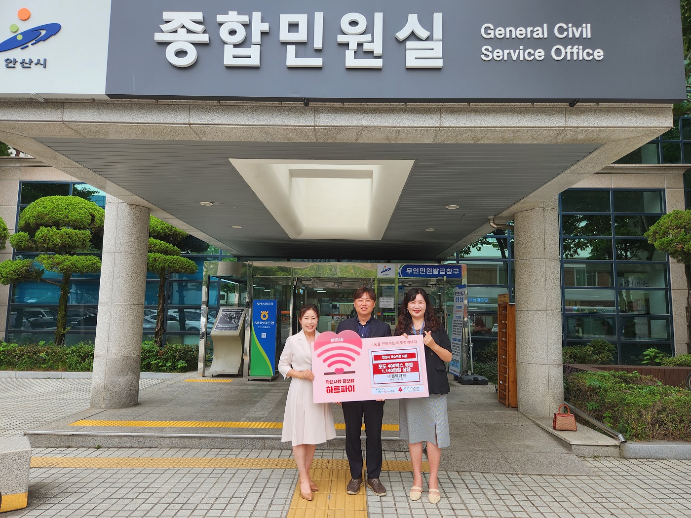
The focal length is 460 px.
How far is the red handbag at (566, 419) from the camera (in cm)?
563.1
